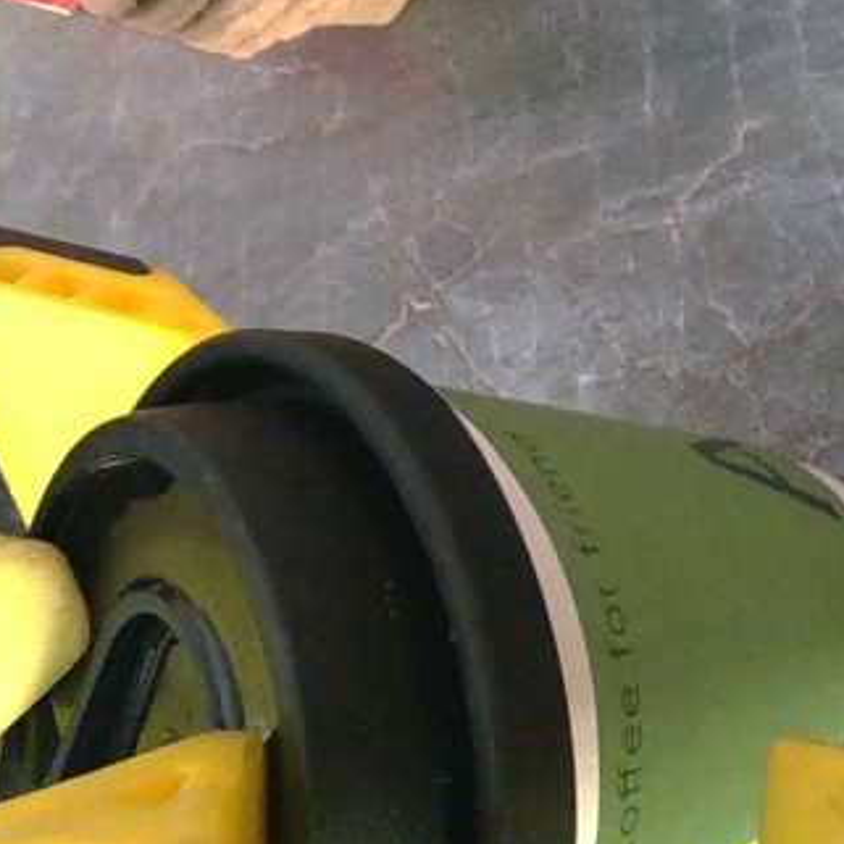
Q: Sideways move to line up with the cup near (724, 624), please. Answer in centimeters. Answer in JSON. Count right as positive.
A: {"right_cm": 2}
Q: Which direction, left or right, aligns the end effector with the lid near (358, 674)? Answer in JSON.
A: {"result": "left"}
